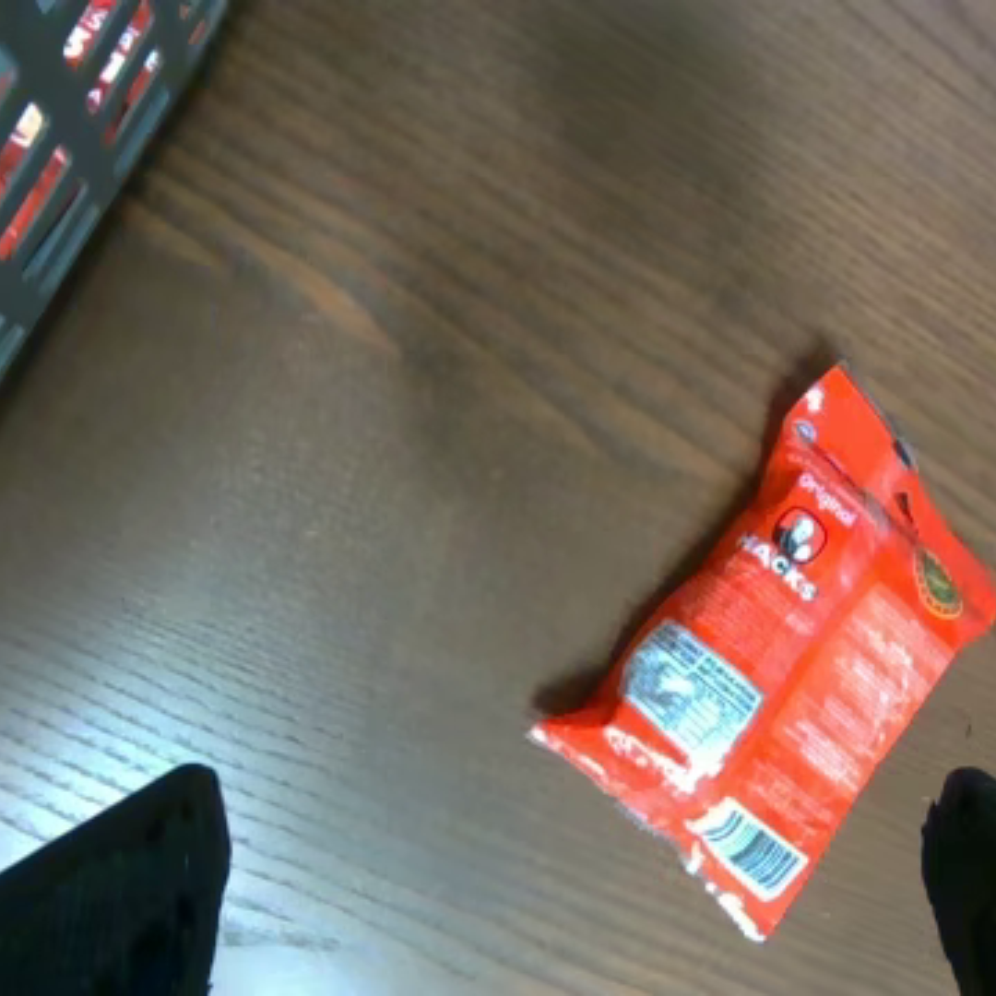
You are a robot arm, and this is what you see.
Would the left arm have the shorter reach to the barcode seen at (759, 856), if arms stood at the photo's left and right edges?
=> no
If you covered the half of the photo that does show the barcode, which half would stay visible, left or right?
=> left
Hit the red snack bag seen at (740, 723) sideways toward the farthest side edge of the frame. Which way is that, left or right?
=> left
